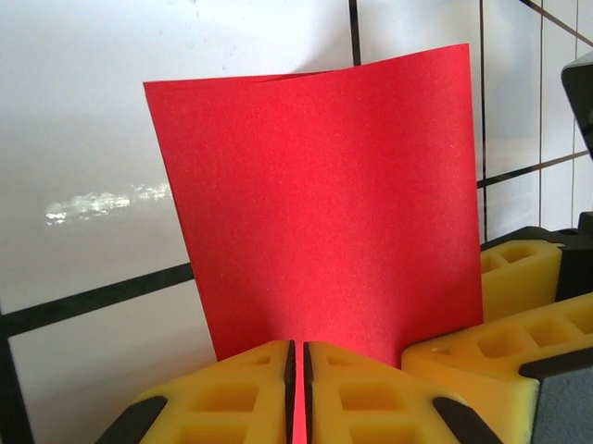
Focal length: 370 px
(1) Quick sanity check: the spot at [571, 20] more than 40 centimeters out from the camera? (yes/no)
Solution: no
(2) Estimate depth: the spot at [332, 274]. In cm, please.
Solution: around 10.2 centimeters
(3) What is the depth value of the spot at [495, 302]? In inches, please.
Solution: around 5.1 inches
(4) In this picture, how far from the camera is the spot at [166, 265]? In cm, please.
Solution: around 7.7 centimeters
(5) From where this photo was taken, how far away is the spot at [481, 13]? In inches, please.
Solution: around 6.9 inches
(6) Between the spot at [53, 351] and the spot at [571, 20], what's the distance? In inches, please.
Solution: around 15.4 inches
